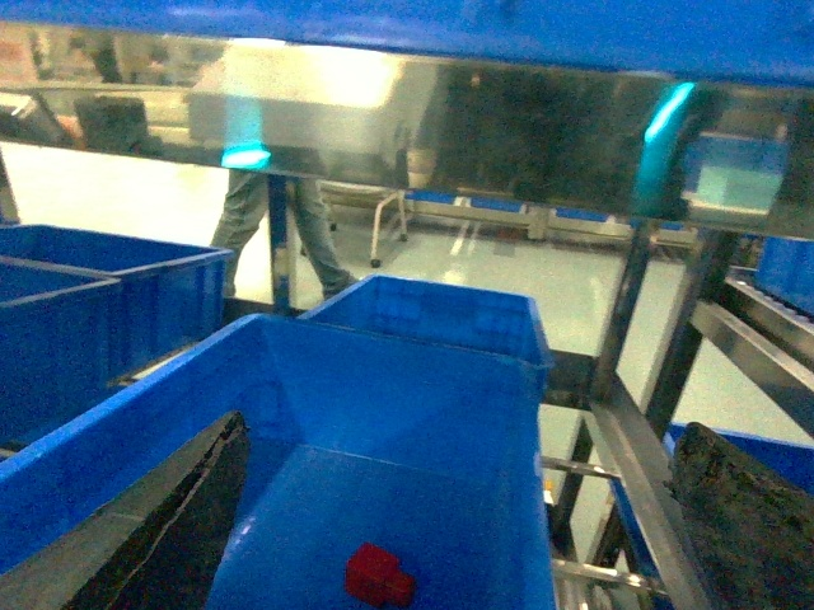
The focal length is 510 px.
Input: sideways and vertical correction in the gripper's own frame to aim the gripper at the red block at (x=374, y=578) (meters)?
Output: left: 0.047 m / down: 0.333 m
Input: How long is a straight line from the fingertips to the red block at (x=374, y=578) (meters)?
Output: roughly 0.381 m
